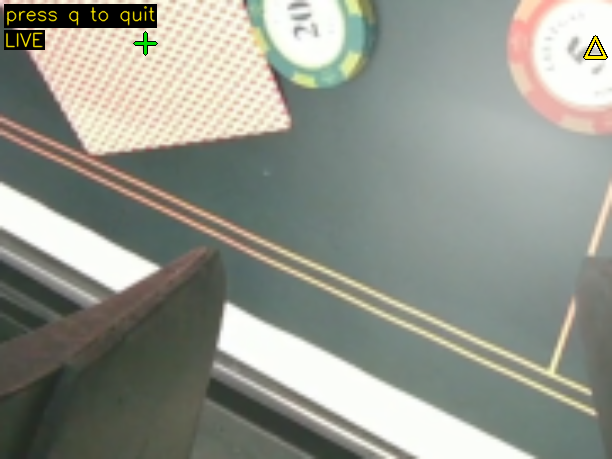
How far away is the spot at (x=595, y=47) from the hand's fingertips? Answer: 67 mm
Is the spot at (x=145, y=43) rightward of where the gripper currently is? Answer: no
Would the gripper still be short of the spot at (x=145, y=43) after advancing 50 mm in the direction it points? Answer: yes
